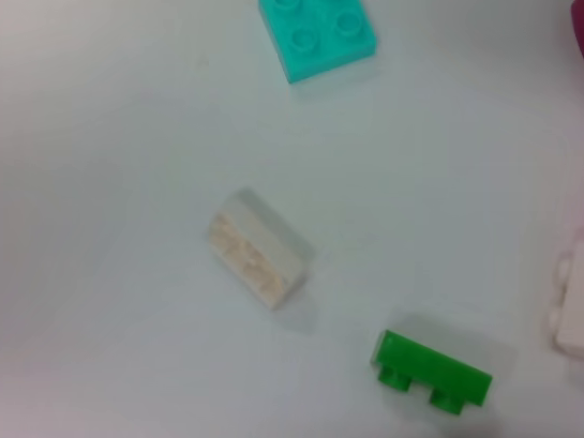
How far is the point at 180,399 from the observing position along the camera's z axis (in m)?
0.19

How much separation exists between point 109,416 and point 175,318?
0.03 meters

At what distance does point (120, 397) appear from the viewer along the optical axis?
19.3cm

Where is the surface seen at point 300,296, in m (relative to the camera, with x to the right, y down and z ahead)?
(0.003, 0.024, 0.201)

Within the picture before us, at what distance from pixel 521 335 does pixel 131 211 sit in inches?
4.98

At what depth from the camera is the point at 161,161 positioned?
213 mm

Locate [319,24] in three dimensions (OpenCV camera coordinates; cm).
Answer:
(0.9, -6.5, 21.6)

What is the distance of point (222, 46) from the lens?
22.4 cm

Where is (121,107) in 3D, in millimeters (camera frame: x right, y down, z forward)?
(-57, -37, 218)

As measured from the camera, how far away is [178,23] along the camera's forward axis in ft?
0.74

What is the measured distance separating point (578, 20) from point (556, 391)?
121mm

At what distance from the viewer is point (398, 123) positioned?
0.22 m

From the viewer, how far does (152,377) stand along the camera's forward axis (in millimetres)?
194

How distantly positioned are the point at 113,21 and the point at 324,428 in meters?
0.15

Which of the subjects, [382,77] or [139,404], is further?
[382,77]

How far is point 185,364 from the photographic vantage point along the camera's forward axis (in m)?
0.20

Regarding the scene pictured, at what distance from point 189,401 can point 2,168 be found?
97 millimetres

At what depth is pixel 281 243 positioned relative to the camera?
195mm

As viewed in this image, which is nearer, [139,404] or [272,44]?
[139,404]

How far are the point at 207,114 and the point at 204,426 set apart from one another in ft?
0.33
